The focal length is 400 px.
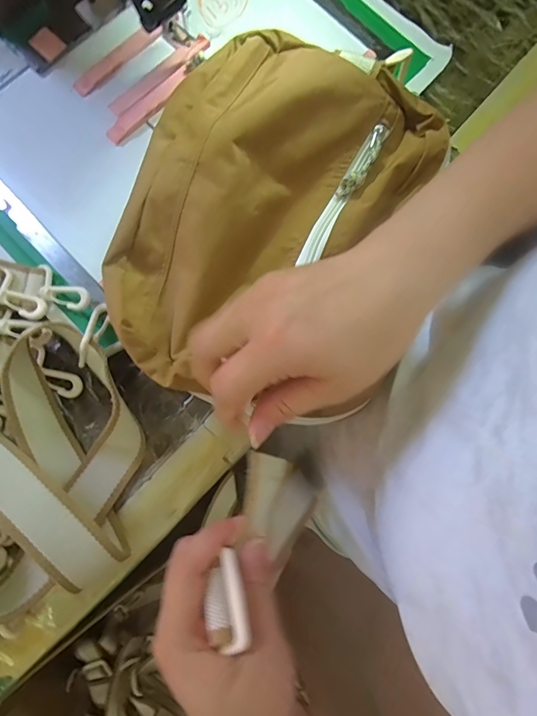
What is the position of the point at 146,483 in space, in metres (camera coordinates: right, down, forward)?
(-0.094, 0.097, 0.309)

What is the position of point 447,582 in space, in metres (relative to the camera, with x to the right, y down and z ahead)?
(0.081, 0.102, 0.181)

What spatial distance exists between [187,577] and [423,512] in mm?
122

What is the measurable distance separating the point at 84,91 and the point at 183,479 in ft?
1.19

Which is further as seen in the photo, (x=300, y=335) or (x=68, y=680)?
(x=68, y=680)

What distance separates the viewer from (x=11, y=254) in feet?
1.11

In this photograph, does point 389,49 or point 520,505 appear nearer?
point 520,505

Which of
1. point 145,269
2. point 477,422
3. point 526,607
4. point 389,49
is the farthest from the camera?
point 389,49

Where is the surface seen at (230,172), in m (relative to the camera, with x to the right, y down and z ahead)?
(-0.026, -0.130, 0.279)

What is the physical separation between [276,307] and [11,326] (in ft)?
0.81

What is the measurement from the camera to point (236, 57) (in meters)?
0.30

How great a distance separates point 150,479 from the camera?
310 millimetres

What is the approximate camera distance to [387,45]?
1.281 ft

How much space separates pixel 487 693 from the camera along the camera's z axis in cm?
16.7

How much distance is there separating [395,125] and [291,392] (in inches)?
9.97

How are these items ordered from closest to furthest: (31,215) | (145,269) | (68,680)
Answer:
(145,269)
(31,215)
(68,680)

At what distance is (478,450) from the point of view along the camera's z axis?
0.18m

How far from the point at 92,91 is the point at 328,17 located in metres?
0.24

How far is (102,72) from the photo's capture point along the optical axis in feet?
1.23

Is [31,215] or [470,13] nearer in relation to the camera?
[31,215]

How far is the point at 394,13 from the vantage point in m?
0.40

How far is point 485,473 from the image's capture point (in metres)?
0.18

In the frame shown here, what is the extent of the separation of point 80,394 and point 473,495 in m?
0.28
